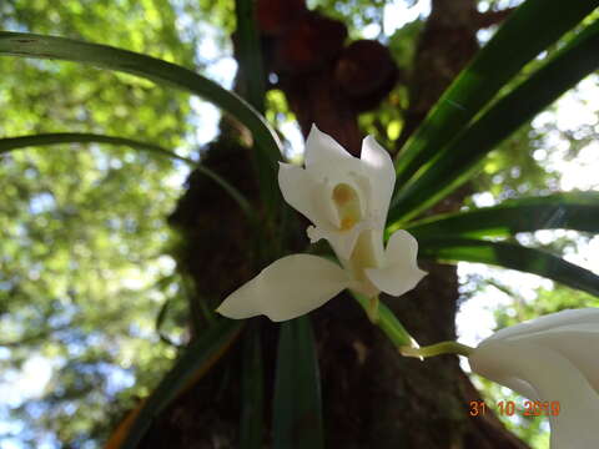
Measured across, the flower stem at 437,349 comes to 0.3 centimeters.
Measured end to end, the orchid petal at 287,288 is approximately 3.7 centimeters.
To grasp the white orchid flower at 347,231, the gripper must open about 5.6 centimeters.
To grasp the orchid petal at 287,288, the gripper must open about 1.6 centimeters.
